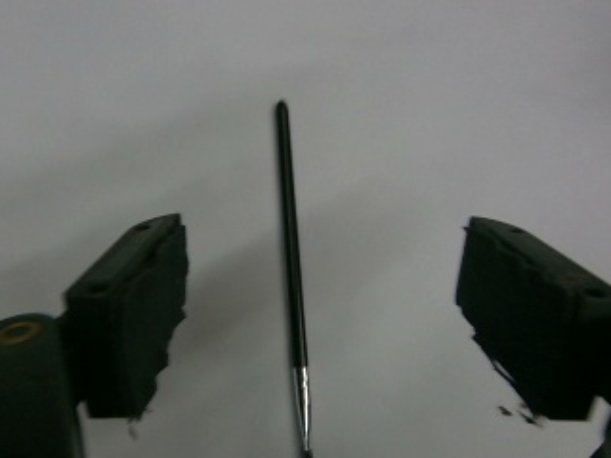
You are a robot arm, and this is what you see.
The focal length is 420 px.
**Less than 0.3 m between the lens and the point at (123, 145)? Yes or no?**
yes

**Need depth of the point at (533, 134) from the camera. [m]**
roughly 0.219 m

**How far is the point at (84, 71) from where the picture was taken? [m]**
roughly 0.170 m

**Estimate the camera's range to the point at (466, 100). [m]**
roughly 0.214 m

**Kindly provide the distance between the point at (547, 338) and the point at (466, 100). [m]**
roughly 0.166 m

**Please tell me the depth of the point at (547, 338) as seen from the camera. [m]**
roughly 0.076 m

